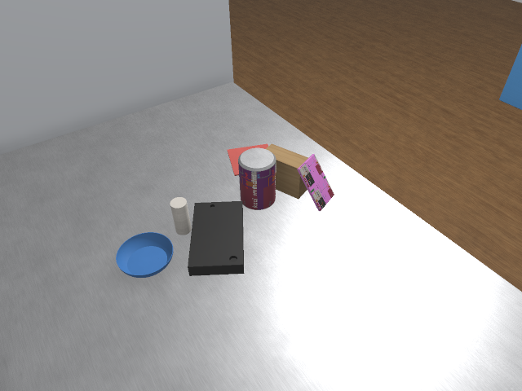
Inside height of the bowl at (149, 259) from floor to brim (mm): 23mm
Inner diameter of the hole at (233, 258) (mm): 14mm
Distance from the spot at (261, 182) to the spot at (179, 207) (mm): 164mm
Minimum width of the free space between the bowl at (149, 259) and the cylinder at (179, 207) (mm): 35mm
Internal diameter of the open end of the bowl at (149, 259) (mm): 98mm
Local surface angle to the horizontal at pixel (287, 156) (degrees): 0 deg
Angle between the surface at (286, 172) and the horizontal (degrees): 90 deg
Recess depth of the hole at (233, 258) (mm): 7mm
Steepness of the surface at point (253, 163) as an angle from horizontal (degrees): 1 deg
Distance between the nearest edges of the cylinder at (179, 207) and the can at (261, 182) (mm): 117mm
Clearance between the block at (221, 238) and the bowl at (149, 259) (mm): 28mm
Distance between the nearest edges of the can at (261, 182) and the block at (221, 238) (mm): 7mm
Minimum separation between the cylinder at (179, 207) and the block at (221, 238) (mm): 6mm
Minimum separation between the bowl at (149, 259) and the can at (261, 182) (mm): 175mm
